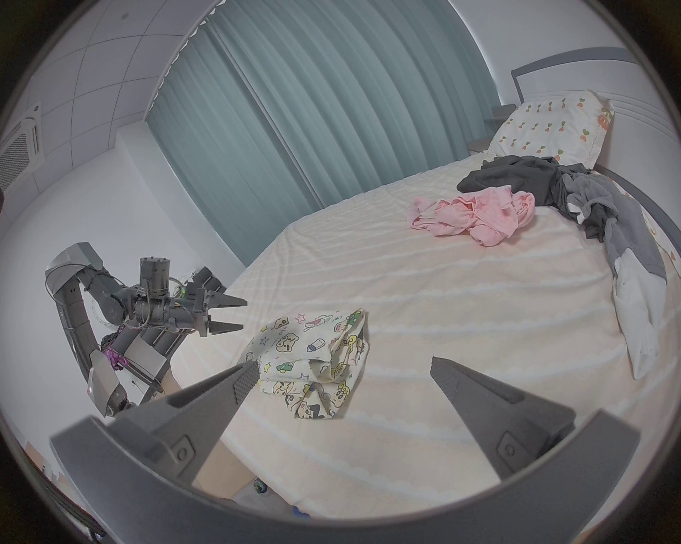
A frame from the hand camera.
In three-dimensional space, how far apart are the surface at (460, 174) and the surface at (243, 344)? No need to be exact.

about 1128 mm

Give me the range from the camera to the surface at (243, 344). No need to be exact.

about 514 mm

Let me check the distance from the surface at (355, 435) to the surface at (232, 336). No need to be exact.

about 562 mm

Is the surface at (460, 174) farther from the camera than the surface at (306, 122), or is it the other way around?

the surface at (306, 122)

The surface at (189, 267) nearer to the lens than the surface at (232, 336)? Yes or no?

no

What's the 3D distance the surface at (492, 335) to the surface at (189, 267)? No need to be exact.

about 2854 mm

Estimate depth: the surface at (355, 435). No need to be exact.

about 204 mm

